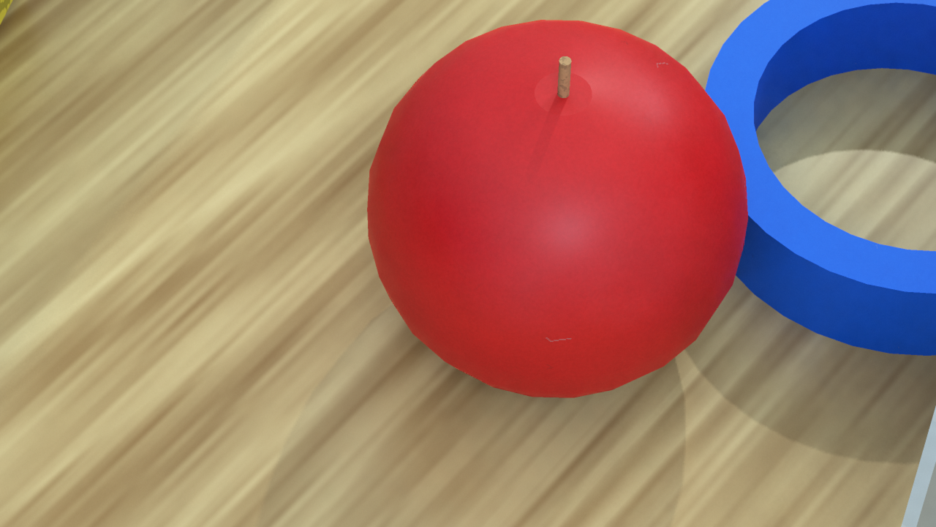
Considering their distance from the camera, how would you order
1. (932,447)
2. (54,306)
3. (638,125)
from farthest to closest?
(54,306)
(638,125)
(932,447)

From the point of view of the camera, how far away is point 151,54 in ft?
2.020

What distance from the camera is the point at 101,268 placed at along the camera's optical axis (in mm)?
575

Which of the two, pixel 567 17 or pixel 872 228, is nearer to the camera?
pixel 872 228

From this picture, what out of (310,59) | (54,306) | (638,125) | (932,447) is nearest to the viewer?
(932,447)

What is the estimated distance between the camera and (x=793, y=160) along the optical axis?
0.596 meters

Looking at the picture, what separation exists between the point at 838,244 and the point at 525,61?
89mm

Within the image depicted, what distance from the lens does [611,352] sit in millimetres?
512

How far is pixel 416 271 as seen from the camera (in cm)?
51.3

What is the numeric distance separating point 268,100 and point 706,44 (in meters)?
0.112

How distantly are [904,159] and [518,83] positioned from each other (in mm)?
130

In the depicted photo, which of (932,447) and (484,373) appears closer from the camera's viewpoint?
(932,447)

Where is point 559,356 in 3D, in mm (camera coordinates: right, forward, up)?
(19, 511, -19)

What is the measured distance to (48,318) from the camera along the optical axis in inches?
22.30

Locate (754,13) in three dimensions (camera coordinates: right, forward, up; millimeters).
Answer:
(69, 593, 61)

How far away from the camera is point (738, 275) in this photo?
1.883 feet

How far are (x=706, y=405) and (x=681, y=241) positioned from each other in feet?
0.200

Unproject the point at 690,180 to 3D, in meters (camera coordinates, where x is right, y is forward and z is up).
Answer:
(0.046, 0.507, 0.017)

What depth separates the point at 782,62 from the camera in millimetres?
593

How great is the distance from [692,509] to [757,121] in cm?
11.1

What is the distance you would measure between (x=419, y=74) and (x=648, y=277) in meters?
0.130

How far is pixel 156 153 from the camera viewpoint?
1.957ft
